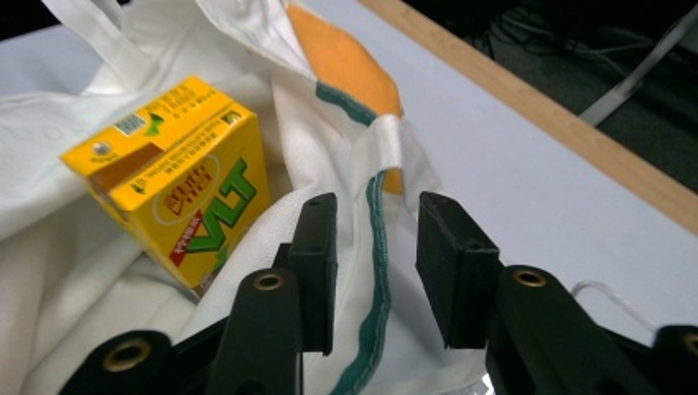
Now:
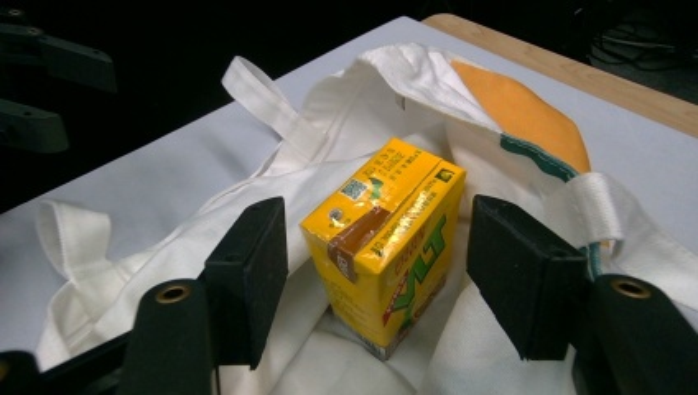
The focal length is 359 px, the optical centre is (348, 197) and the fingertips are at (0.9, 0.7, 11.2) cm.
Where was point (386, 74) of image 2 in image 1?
[205, 6]
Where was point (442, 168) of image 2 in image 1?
[230, 110]
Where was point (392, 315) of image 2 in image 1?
[189, 256]
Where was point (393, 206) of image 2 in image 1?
[168, 144]
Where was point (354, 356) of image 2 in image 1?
[167, 299]
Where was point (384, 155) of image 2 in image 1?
[174, 92]
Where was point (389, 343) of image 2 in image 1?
[197, 284]
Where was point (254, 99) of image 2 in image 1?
[64, 2]
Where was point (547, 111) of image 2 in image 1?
[373, 68]
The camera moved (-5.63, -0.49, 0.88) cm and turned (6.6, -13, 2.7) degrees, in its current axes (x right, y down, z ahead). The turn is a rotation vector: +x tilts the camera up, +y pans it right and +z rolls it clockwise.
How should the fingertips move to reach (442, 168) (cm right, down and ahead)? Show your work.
Same point in image 1: (230, 110)
Lens distortion: small
With the camera's turn undone = (230, 110) rotated by (-6.6, 13, -2.7) degrees = (314, 159)
Disparity in x = 314 - 442 = -128 px
Pixels from centre = 314 - 348 = -34 px
Depth = (focal length * move right - pixels from centre * move ahead) / disparity = (359 * (-5.63) - (-34) * 0.88) / (-128) = (-2021.17 - (-29.92)) / (-128) = -1991.25 / (-128) = 15.6 cm
Right of the camera = (x - centre x) * depth / focal length = (442 - 348) * 15.6 / 359 = 4.1 cm
Down from the camera = (y - centre y) * depth / focal length = (168 - 197) * 15.6 / 359 = -1.3 cm
From the fingertips = (right, down, depth) - fingertips = (4.1, -1.3, 15.6) - (0.9, 0.7, 11.2) = (3.2, -2.0, 4.4) cm
Would the fingertips close on that exact spot? no
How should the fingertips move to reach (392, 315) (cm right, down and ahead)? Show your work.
Same point in image 1: (189, 256)
Lens distortion: small
With the camera's turn undone = (189, 256) rotated by (-6.6, 13, -2.7) degrees = (280, 299)
Disparity in x = 280 - 392 = -112 px
Pixels from centre = 280 - 348 = -68 px
Depth = (focal length * move right - pixels from centre * move ahead) / disparity = (359 * (-5.63) - (-68) * 0.88) / (-112) = (-2021.17 - (-59.84)) / (-112) = -1961.33 / (-112) = 17.5 cm
Right of the camera = (x - centre x) * depth / focal length = (392 - 348) * 17.5 / 359 = 2.1 cm
Down from the camera = (y - centre y) * depth / focal length = (315 - 197) * 17.5 / 359 = 5.8 cm
From the fingertips = (right, down, depth) - fingertips = (2.1, 5.8, 17.5) - (0.9, 0.7, 11.2) = (1.2, 5.1, 6.3) cm
Would the fingertips close on that exact spot? no
